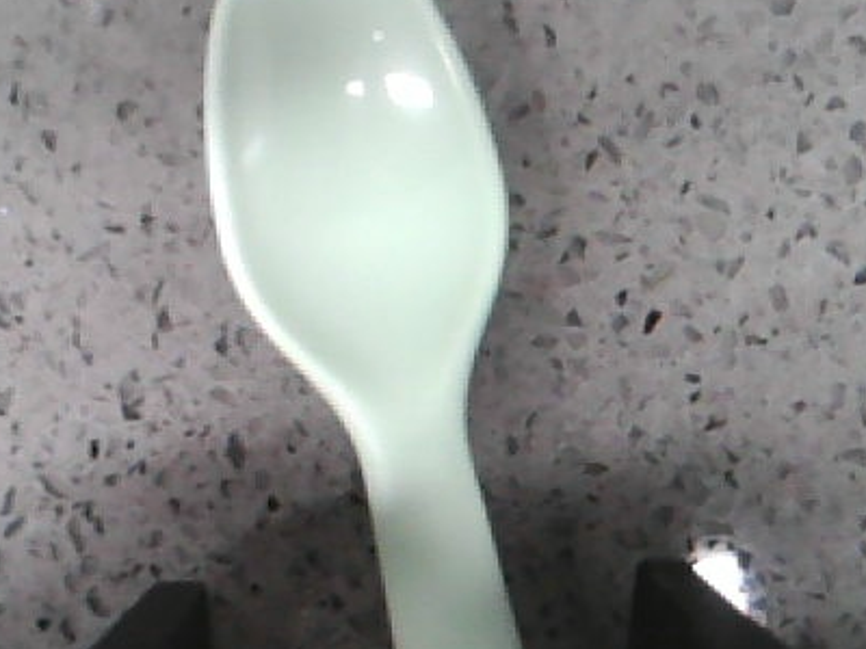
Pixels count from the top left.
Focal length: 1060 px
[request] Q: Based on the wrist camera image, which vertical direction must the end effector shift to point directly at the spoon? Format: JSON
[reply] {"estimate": "up"}
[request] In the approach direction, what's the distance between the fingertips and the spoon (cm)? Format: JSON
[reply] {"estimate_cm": 1.1}
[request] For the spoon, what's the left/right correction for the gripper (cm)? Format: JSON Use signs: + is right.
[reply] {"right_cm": -0.6}
